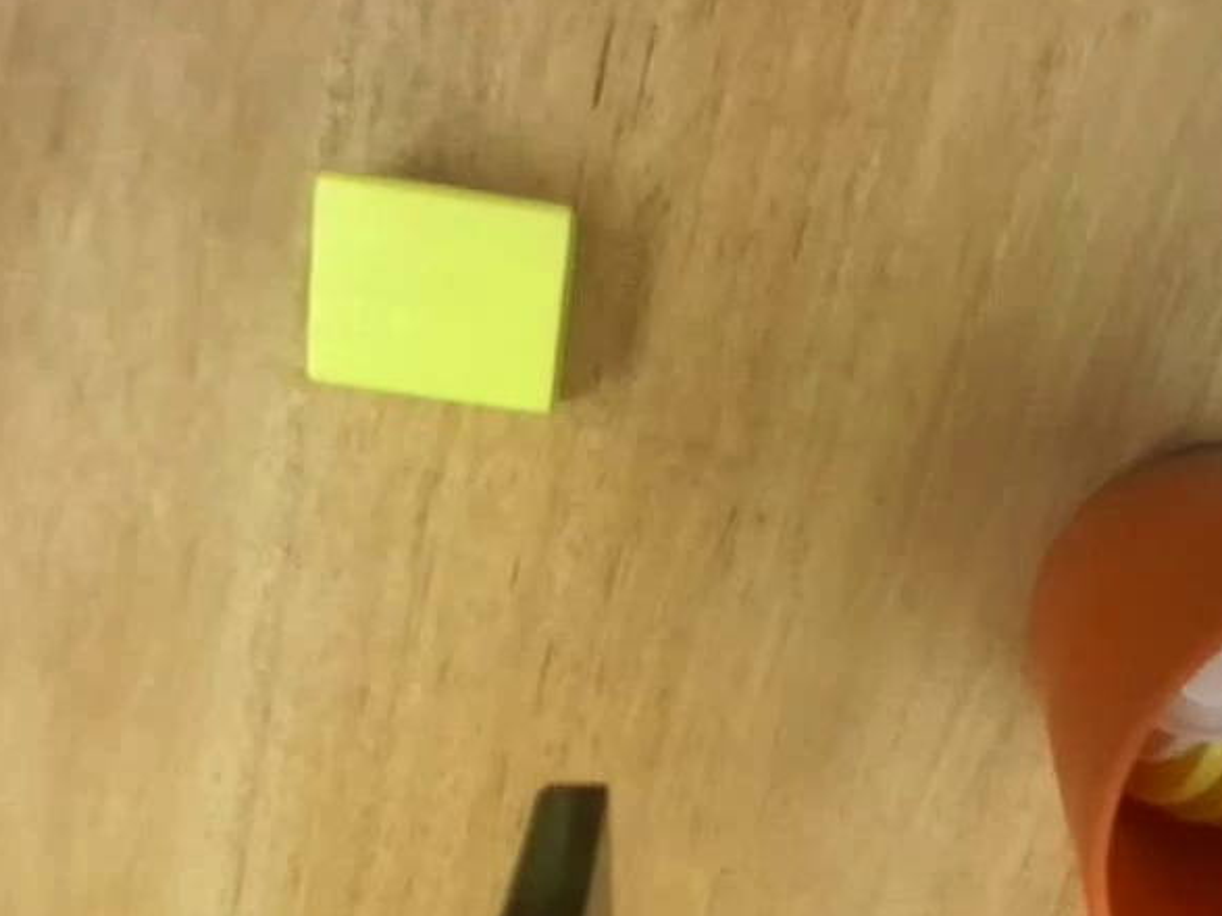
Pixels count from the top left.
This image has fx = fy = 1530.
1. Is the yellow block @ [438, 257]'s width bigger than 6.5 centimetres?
no
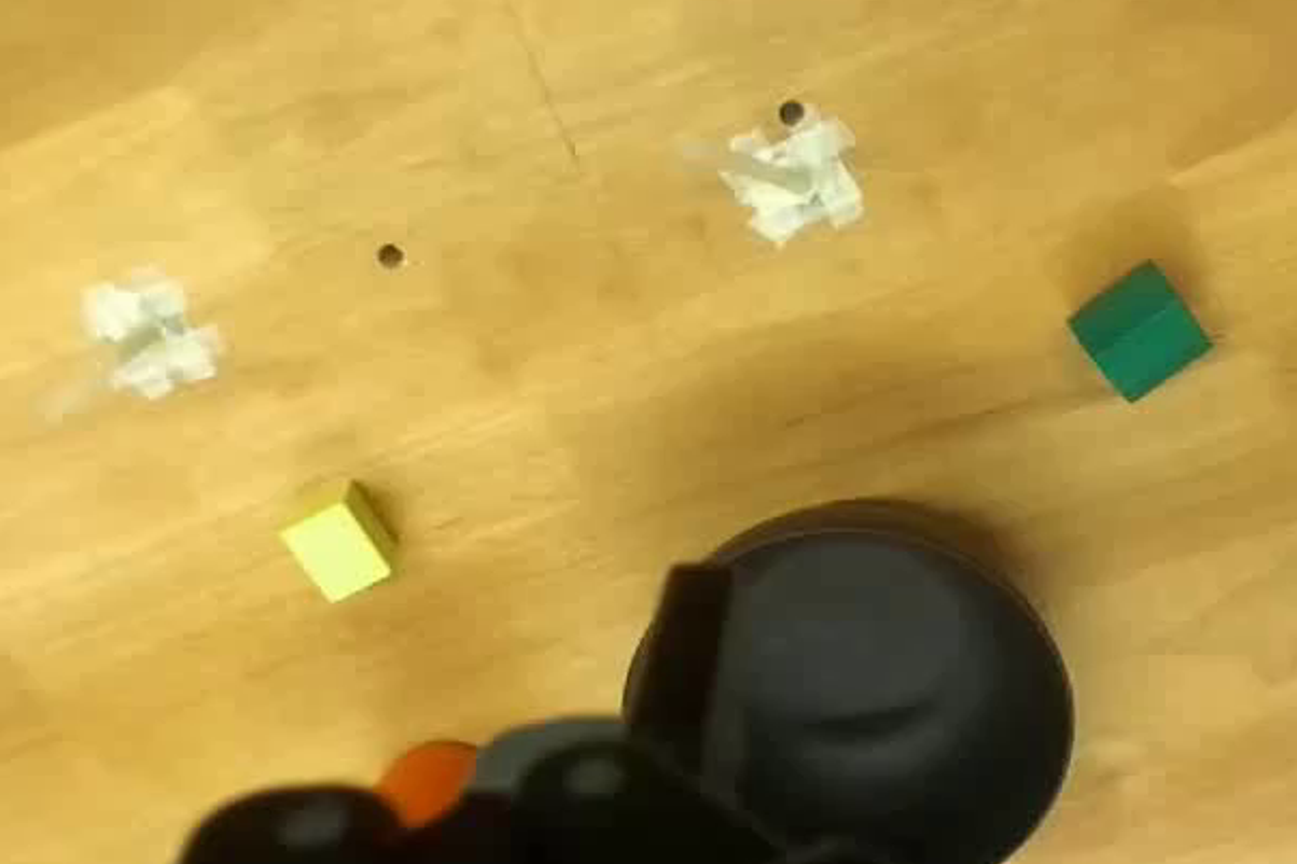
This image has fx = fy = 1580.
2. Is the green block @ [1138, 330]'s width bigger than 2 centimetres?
yes
